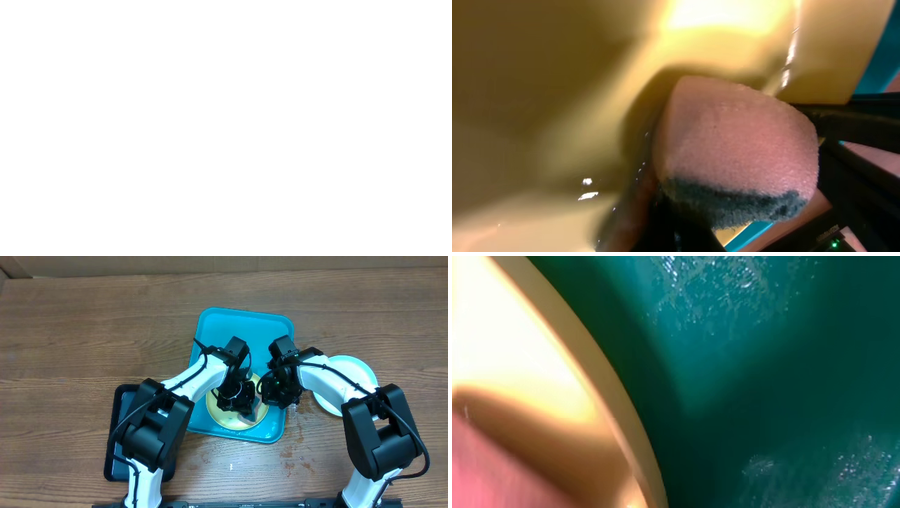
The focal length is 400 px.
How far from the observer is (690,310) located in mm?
72

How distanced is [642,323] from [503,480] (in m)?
0.060

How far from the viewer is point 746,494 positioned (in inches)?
3.42

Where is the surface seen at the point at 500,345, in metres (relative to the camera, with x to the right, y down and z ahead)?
(-0.038, -0.008, 0.085)

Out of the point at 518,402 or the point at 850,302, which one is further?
the point at 518,402

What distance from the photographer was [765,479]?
8.4cm

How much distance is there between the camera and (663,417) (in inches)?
3.30

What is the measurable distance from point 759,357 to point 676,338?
0.016m

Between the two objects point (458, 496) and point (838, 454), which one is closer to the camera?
point (838, 454)

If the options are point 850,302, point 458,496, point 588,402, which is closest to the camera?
point 850,302

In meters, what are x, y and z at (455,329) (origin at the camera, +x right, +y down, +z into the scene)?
(-0.049, -0.012, 0.086)

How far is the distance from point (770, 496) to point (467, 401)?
74 mm

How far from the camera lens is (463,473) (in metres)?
0.105

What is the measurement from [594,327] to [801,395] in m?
0.043

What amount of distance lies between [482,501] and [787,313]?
9.5cm

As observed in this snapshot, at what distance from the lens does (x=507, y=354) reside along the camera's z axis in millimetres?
85

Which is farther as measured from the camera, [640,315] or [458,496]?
[458,496]

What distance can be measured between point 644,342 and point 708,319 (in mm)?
14

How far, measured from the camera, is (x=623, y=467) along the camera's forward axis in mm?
89

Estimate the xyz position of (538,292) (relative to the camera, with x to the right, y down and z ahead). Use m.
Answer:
(-0.027, -0.018, 0.079)

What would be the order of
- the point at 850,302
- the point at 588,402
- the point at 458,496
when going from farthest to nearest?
the point at 458,496 → the point at 588,402 → the point at 850,302

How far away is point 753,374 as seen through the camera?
0.074m

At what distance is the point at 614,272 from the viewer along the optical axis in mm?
74
